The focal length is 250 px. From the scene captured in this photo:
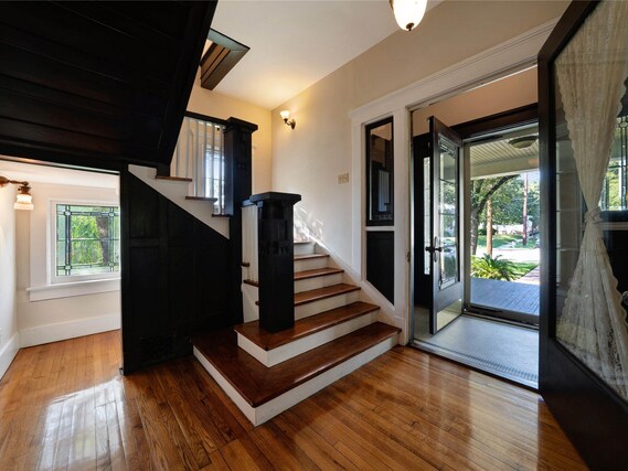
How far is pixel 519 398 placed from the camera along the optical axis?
5.96 feet

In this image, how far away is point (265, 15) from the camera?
8.03 ft

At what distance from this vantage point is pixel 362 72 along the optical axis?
9.66ft

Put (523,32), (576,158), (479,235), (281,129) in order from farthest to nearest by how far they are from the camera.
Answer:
(479,235) → (281,129) → (523,32) → (576,158)

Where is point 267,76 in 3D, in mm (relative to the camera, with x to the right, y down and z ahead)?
(-649, -2162, 3399)

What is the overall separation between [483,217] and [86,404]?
5928 mm

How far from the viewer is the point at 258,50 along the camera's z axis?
292 centimetres

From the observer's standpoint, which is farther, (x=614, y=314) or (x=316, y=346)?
(x=316, y=346)

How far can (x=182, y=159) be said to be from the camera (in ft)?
8.93

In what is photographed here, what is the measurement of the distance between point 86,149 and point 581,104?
3250mm

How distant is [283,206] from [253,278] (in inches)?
34.9

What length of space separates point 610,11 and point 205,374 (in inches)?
128

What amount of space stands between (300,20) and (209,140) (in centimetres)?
175

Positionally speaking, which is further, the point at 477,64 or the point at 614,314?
the point at 477,64

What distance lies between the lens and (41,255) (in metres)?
2.66

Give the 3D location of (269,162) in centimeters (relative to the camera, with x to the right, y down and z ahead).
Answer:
(-78, -125, 428)

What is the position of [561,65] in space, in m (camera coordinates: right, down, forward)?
(1.48, -1.03, 1.62)

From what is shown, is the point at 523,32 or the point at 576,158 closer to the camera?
the point at 576,158

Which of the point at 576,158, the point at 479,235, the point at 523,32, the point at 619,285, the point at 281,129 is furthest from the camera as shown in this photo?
the point at 479,235

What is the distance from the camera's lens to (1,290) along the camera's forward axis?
2041mm

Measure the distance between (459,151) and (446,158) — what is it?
42cm

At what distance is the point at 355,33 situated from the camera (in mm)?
2685

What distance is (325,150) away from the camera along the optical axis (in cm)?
338
